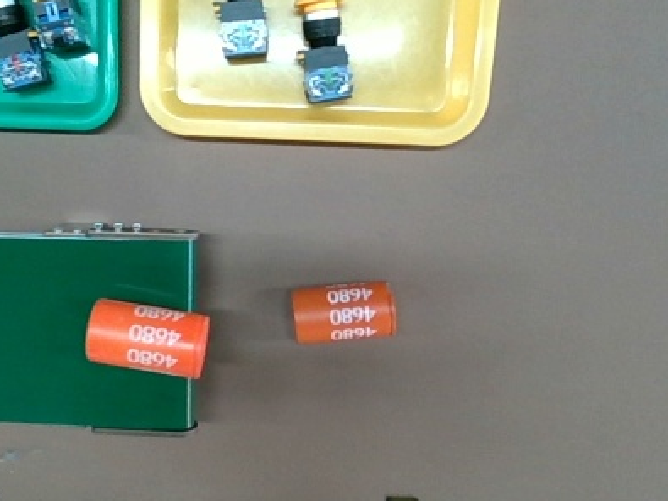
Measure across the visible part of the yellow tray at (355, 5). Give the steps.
Physical size ≈ 26.5 cm
Endpoints: (142, 5), (498, 5)
Size in pixels = 498 − 142 = 356 px
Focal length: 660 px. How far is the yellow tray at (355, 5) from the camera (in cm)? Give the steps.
Distance = focal length × physical size / size in pixels = 660 × 26.5 / 356 = 49.1 cm
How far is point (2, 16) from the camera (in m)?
0.496
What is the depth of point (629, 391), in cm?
55.8
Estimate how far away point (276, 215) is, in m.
0.547
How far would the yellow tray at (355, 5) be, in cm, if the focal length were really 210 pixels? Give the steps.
Distance = focal length × physical size / size in pixels = 210 × 26.5 / 356 = 15.6 cm
